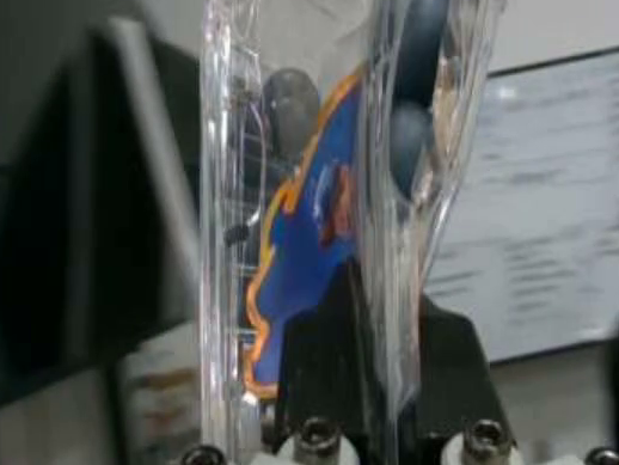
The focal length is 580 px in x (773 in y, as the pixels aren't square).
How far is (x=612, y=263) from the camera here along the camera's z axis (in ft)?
7.636

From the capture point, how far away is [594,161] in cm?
238.2

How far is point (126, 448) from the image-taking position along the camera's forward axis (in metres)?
1.178

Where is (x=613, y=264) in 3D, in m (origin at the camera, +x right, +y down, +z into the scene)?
(1.241, 0.101, 2.327)

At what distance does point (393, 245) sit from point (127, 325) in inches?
35.66

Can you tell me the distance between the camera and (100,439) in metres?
1.122

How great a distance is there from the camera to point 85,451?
3.474 feet

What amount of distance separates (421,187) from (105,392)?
1154 millimetres

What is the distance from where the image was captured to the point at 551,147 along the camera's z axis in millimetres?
2403

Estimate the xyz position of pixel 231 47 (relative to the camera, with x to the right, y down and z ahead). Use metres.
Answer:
(-0.022, -0.040, 0.170)

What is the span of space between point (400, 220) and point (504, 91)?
245.7 centimetres

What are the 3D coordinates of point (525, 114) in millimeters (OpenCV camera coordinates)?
(899, -365, 2414)

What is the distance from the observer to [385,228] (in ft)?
0.401

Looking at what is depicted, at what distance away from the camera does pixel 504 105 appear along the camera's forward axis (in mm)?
2416

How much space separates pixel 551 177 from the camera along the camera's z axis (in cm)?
240.7
